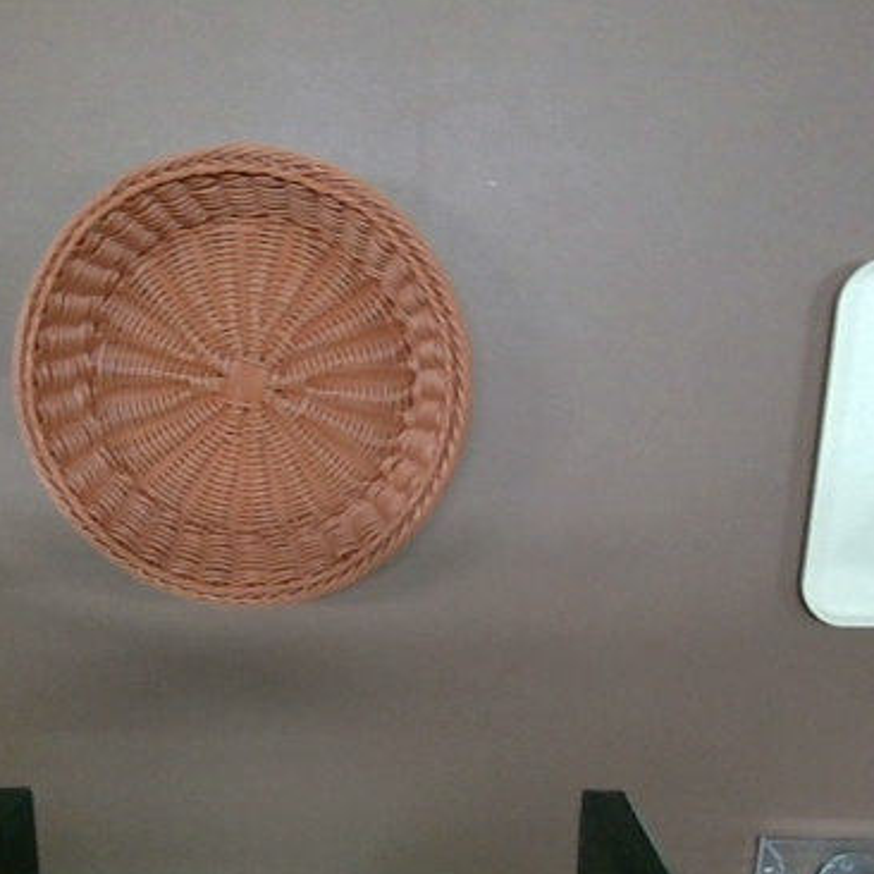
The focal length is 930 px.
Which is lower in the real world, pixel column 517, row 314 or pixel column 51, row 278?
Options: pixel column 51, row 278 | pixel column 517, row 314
pixel column 517, row 314
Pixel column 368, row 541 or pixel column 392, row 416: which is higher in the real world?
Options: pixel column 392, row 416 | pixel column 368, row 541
pixel column 368, row 541
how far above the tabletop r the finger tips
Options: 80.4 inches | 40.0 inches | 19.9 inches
19.9 inches
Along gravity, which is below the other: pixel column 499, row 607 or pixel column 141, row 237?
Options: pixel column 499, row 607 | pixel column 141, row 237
pixel column 499, row 607
